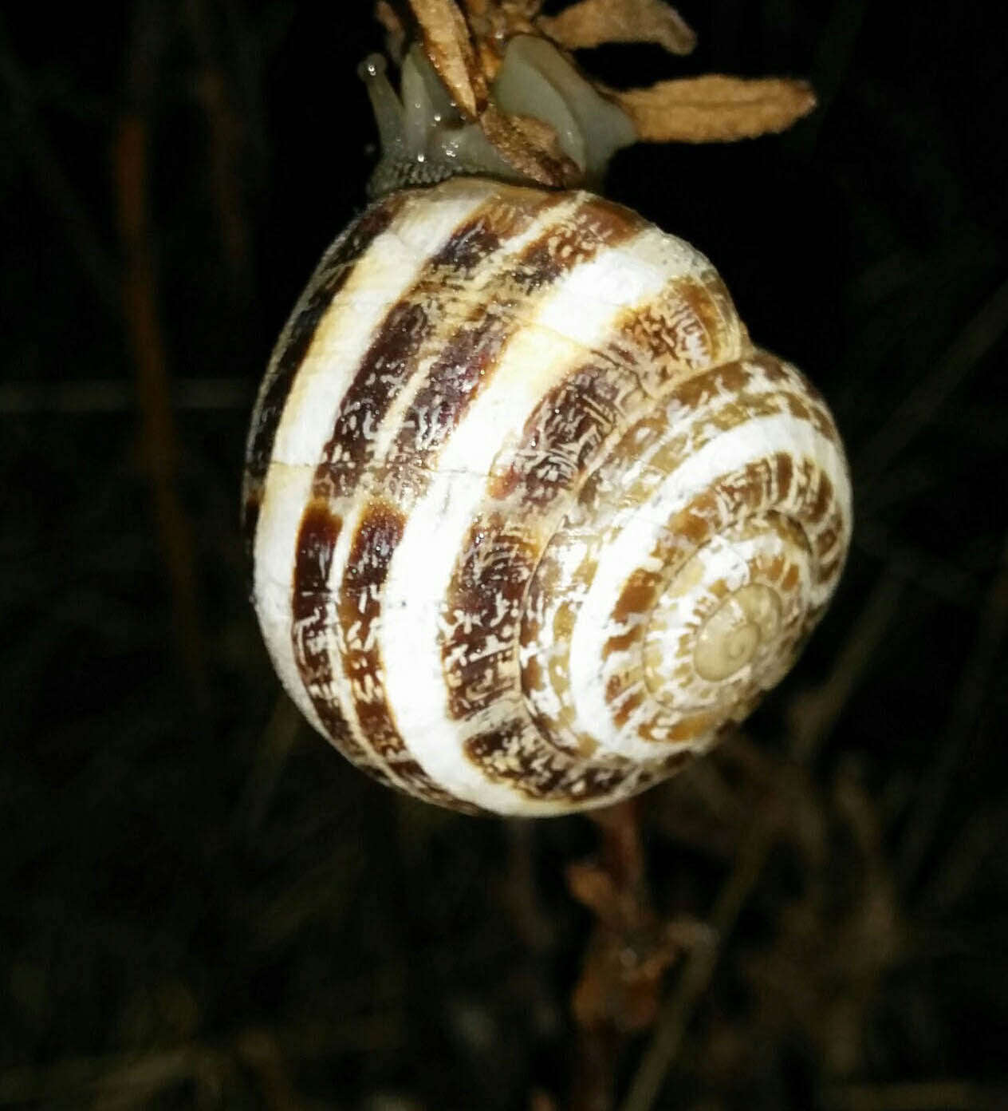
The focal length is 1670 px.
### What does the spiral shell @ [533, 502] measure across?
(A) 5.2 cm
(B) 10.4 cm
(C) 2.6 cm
(C) 2.6 cm

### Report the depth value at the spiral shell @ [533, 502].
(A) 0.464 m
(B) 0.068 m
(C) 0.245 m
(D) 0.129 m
(B) 0.068 m

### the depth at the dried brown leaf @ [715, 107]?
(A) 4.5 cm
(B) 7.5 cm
(B) 7.5 cm

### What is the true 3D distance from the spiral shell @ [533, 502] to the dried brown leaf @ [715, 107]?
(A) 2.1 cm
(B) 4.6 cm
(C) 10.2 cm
(A) 2.1 cm

